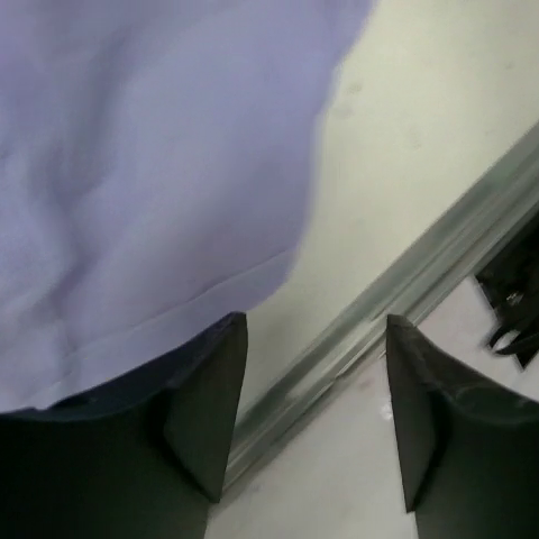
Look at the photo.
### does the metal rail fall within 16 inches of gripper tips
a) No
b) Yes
b

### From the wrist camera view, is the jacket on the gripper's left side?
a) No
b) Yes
b

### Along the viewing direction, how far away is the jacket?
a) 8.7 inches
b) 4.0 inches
a

